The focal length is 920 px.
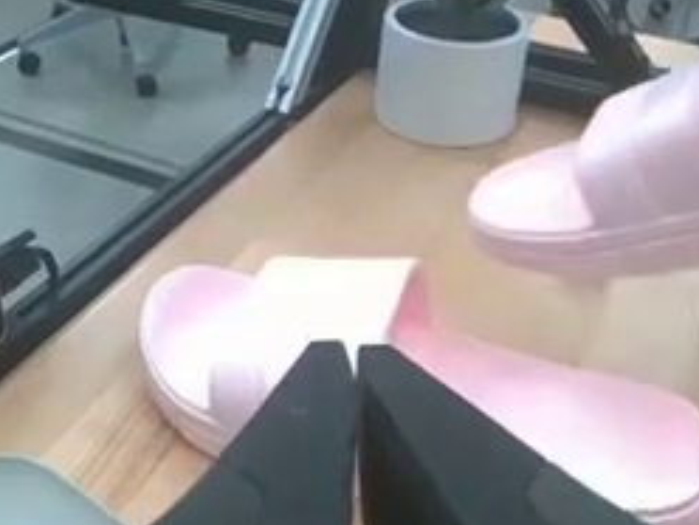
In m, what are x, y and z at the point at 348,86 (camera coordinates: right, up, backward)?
(-0.003, 0.135, -0.702)

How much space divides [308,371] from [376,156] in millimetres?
526

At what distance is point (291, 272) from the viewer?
41.3 centimetres

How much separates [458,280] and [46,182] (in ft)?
6.083

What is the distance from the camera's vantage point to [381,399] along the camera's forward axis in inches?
3.62

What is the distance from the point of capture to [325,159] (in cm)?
60.8

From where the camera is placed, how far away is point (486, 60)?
1.976 ft

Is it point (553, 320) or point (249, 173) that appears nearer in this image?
point (553, 320)

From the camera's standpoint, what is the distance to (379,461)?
0.302 feet

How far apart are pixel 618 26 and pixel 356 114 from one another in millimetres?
191

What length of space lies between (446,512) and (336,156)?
0.548m

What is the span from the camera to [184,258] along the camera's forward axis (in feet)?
1.650

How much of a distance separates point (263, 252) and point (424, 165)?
0.148 metres

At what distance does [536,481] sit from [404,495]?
1.6 cm

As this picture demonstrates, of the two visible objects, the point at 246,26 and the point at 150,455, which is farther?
the point at 246,26

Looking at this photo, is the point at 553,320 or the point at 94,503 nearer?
the point at 94,503

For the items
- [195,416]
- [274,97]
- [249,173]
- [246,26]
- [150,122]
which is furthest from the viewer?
[150,122]

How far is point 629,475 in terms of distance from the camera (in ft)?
1.175

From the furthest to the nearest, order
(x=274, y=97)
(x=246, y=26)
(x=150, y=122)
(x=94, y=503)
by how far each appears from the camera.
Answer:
1. (x=150, y=122)
2. (x=246, y=26)
3. (x=274, y=97)
4. (x=94, y=503)

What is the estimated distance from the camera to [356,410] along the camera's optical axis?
0.093m

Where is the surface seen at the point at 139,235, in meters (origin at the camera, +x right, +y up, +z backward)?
(-0.120, 0.015, -0.509)

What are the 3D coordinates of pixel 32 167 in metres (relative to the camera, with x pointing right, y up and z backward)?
(-0.795, 0.236, -2.211)

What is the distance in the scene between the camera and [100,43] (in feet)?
9.404
